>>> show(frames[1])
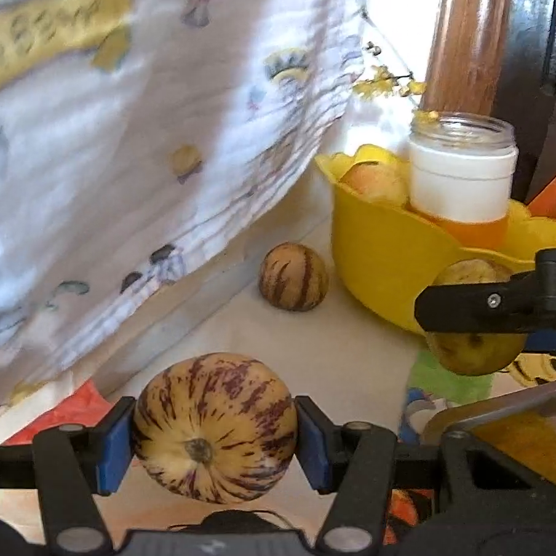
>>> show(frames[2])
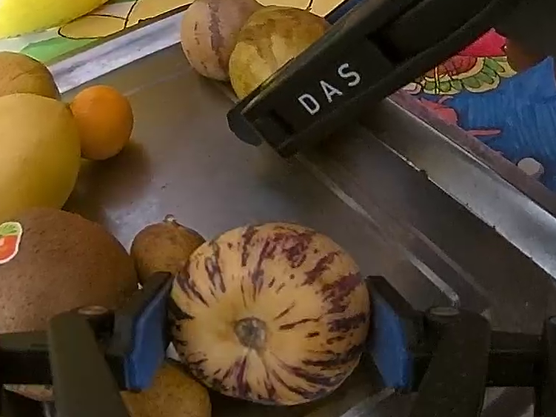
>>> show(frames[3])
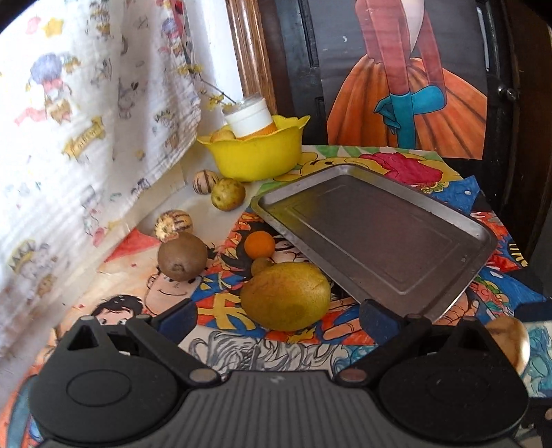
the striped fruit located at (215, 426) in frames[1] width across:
4.7 centimetres
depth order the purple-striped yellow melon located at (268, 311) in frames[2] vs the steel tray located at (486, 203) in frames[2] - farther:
The steel tray
